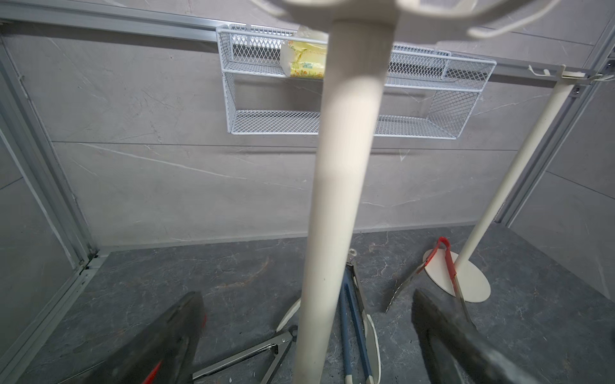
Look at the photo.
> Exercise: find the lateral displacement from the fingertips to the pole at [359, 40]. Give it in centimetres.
Right 1.4 cm.
